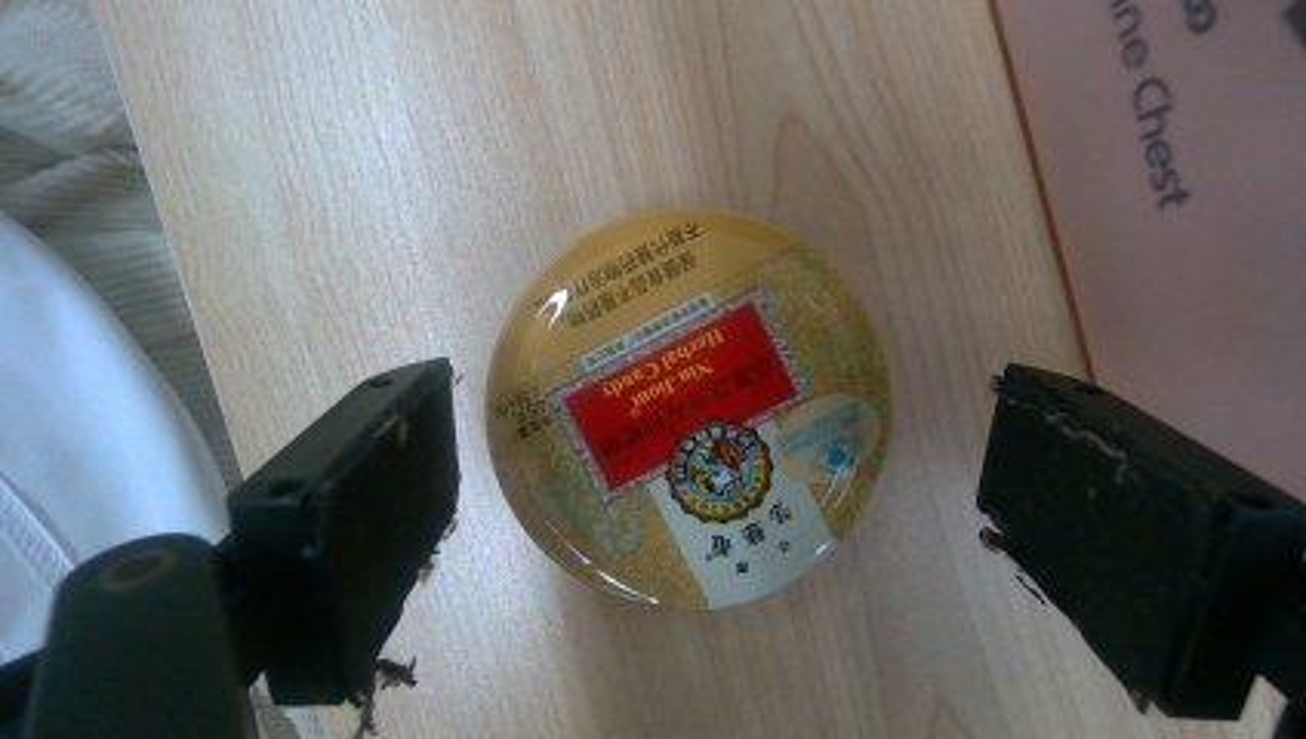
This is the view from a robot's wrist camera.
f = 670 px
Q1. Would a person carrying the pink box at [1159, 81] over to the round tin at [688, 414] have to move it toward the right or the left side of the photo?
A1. left

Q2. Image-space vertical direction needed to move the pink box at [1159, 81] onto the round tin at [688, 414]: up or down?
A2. down

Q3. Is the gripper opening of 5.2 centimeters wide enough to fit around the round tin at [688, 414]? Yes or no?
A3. no

